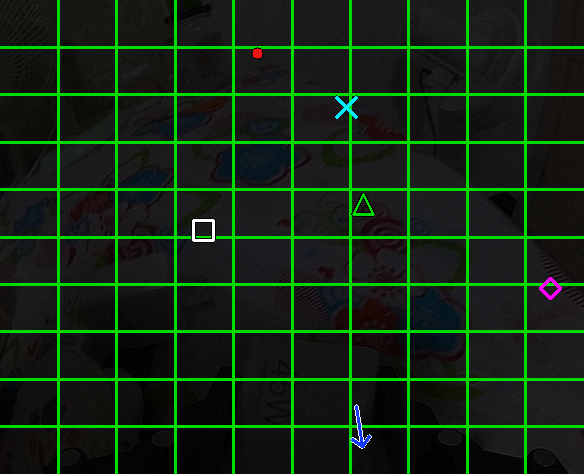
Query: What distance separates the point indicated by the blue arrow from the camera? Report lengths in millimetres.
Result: The depth is 87 mm.
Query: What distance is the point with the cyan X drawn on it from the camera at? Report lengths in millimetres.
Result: It's roughly 324 mm from the lens.
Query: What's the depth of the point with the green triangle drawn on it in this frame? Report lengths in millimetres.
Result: The point with the green triangle drawn on it sits about 201 mm away.
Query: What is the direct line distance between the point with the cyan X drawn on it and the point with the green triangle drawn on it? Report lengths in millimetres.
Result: ~170 mm
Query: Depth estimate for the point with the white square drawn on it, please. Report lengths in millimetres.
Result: Approximately 209 mm.
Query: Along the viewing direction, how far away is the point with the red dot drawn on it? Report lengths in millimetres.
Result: Estimated at 566 mm.
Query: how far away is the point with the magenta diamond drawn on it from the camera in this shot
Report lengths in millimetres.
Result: Depth: 134 mm.
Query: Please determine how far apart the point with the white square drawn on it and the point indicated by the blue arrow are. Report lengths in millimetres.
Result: Looks like 161 mm.
